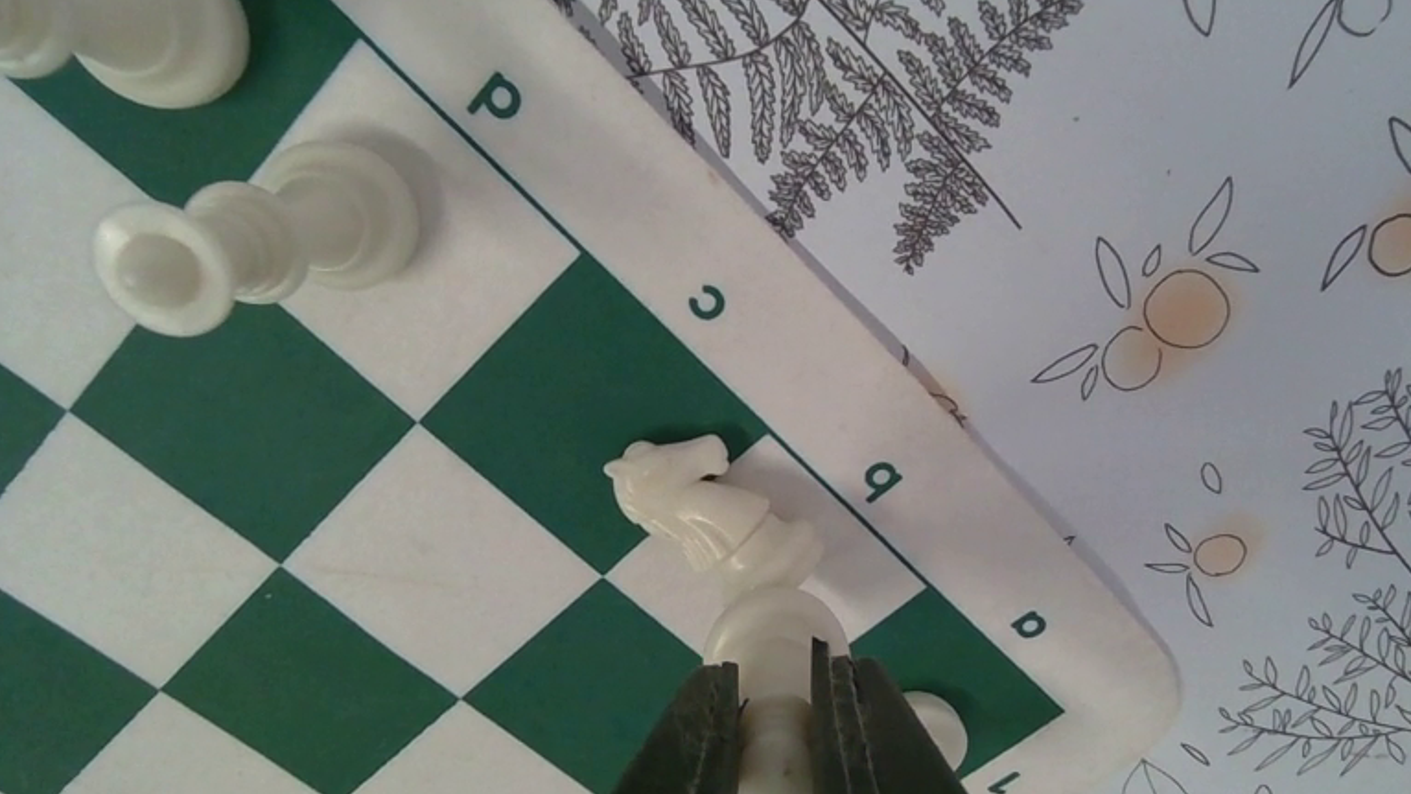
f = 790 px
estimated depth of the board ... 13.1 centimetres
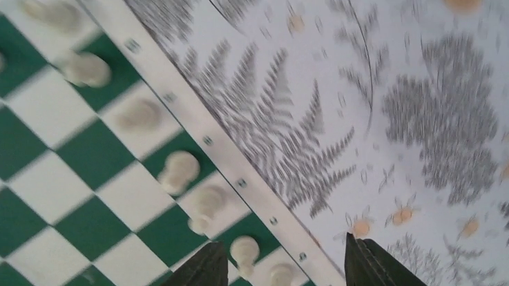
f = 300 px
estimated depth of the white pawn at pixel 244,249 ... 21.0 centimetres
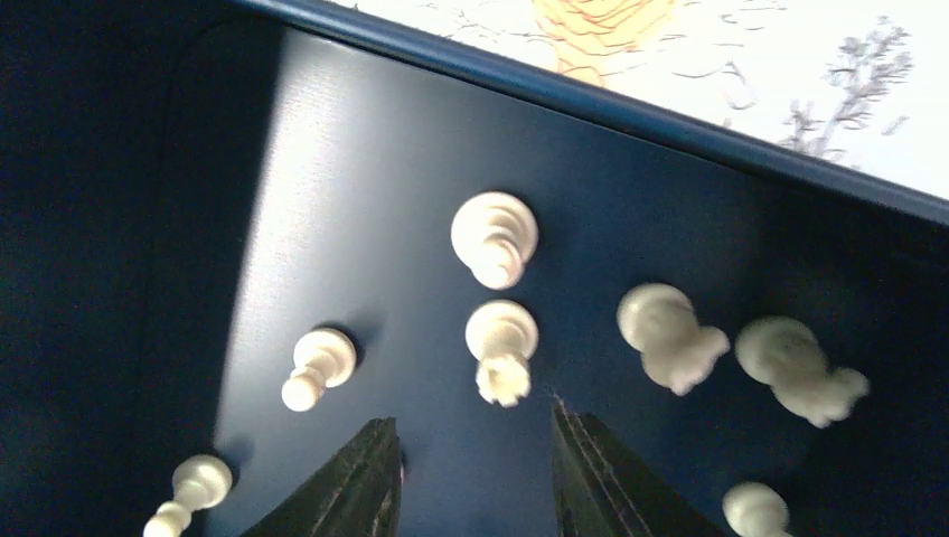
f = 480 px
estimated depth of the white pawn at pixel 779,352 ... 11.1 centimetres
